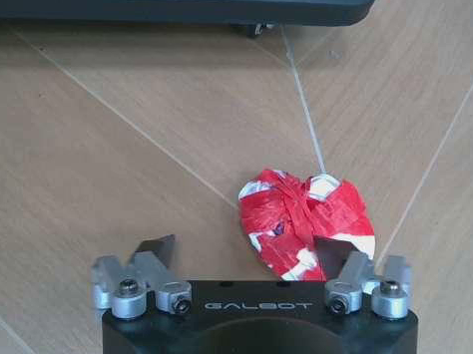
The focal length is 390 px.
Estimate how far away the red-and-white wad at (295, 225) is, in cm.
24.5
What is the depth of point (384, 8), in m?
0.42
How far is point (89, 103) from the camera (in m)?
0.29
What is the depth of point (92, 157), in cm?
26.9
